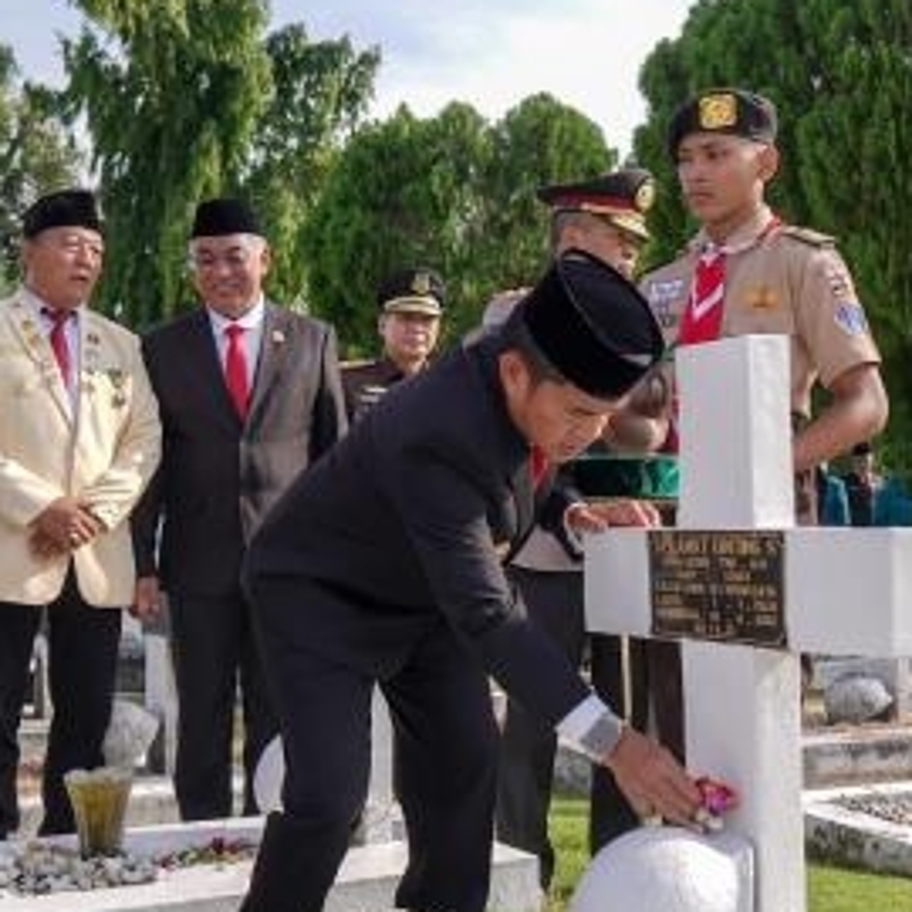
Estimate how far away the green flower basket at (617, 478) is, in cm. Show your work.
Endpoints: (569, 478), (679, 478)
Physical size: about 31.7 cm
Apparent size = 679 - 569 = 110 px
Focal length: about 1620 px
Depth = focal length * physical size / apparent size = 1620 * 31.7 / 110 = 466.9 cm
